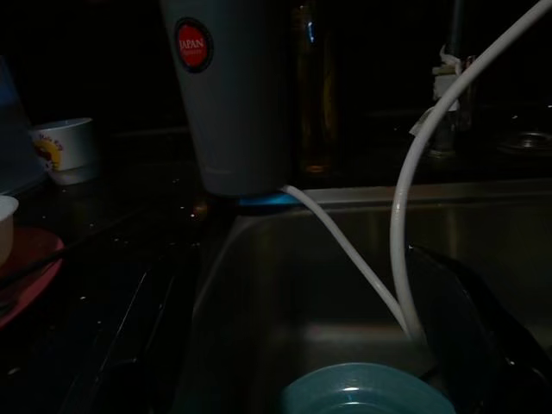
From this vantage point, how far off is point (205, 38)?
Relative to the camera, point (205, 38) sits at a depth of 12.7 inches.
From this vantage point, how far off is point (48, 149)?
Relative to the camera, point (48, 149) sits at a depth of 19.0 inches.
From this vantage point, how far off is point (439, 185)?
Relative to the camera, point (439, 185) sits at a depth of 16.3 inches.
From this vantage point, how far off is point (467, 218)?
Relative to the camera, point (467, 218) sits at a depth of 15.9 inches.
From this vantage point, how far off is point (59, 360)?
Relative to the camera, point (59, 360) sits at a depth of 7.9 inches.
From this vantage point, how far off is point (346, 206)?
Relative to the camera, point (346, 206) sits at a depth of 16.7 inches.
